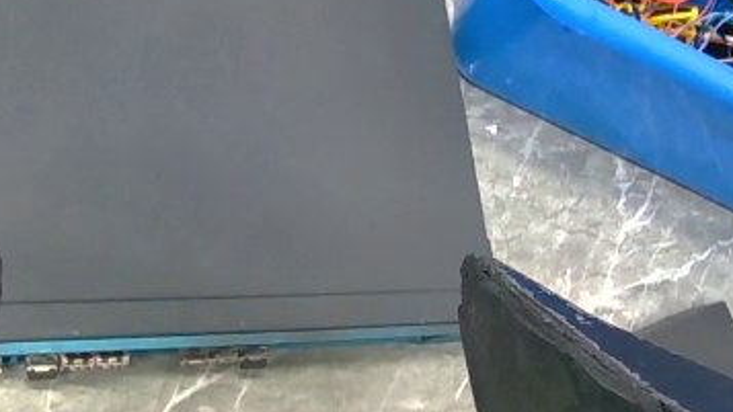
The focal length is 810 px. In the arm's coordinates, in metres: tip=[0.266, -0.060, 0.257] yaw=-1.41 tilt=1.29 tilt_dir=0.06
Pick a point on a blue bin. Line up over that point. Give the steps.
Blue bin: at (543, 46)
Spot straight below the gripper: (75, 403)
Offset right in the picture ≈ 0.215 m
Offset up in the picture ≈ 0.182 m
Picture right, in the arm's axes = (cos(yaw), sin(yaw)) = (cos(-1.41), sin(-1.41)) = (0.160, -0.987)
Picture up, in the arm's axes = (-sin(yaw), cos(yaw)) = (0.987, 0.160)
Move = offset right × picture right + offset up × picture up = 0.215 × (0.160, -0.987) + 0.182 × (0.987, 0.160) = (0.214, -0.183) m
New position = tip + move = (0.266, -0.060) + (0.214, -0.183) = (0.480, -0.243) m
Distance to move = √(0.214² + (-0.183)²) = 0.282 m
Already lined up (within 0.02 m)? 0.282 ≥ 0.02, so no
